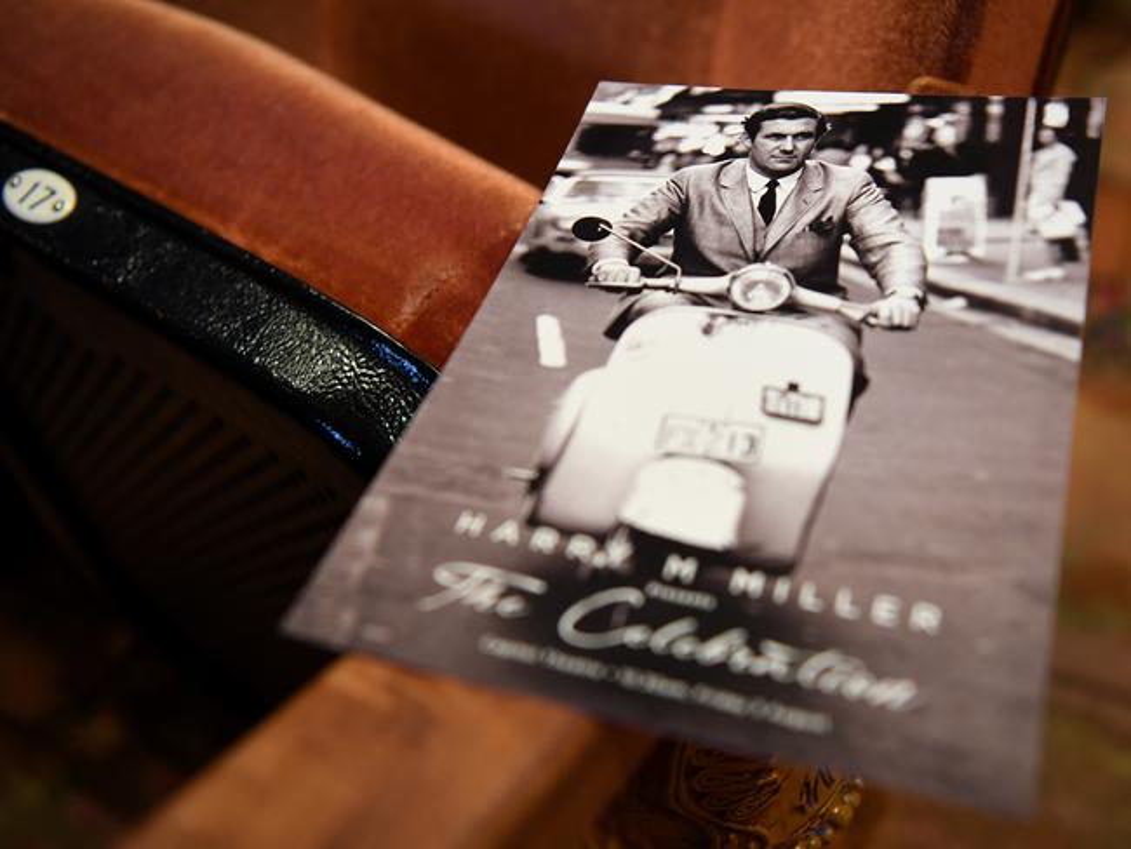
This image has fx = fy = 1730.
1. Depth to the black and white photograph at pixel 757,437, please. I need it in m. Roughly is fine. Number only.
0.40
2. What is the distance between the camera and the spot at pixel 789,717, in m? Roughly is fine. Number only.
0.35
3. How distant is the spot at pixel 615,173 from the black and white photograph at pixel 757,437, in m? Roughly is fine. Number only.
0.10
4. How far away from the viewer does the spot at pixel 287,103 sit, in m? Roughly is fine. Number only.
0.54
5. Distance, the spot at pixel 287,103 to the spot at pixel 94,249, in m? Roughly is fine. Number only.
0.08
